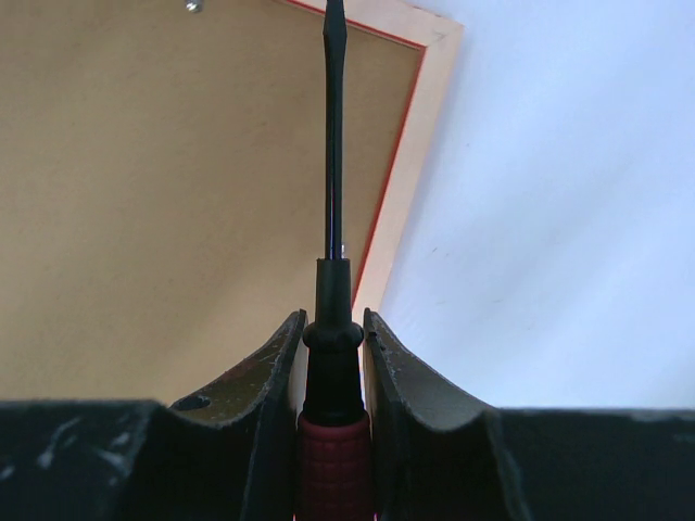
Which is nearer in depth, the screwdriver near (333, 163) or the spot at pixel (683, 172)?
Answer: screwdriver near (333, 163)
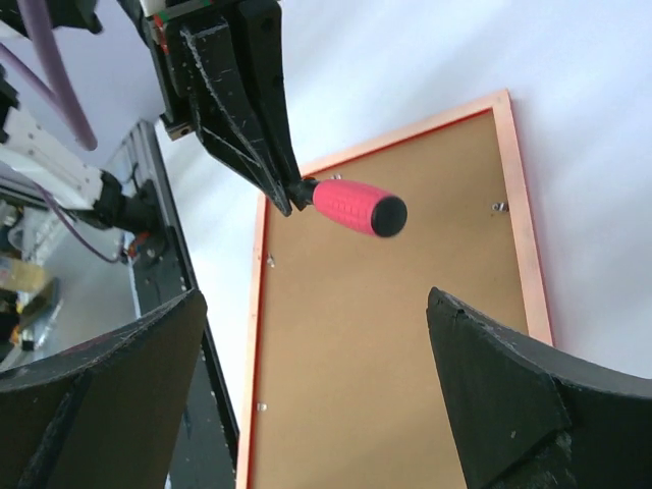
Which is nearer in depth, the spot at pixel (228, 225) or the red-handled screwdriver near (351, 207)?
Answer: red-handled screwdriver near (351, 207)
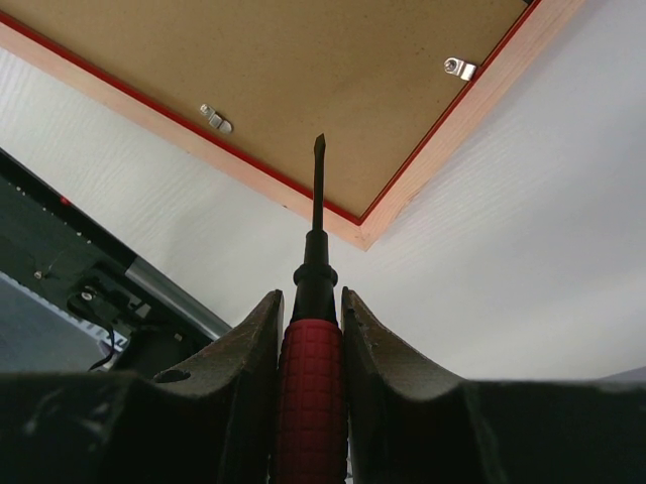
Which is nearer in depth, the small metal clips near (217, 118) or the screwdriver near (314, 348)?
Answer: screwdriver
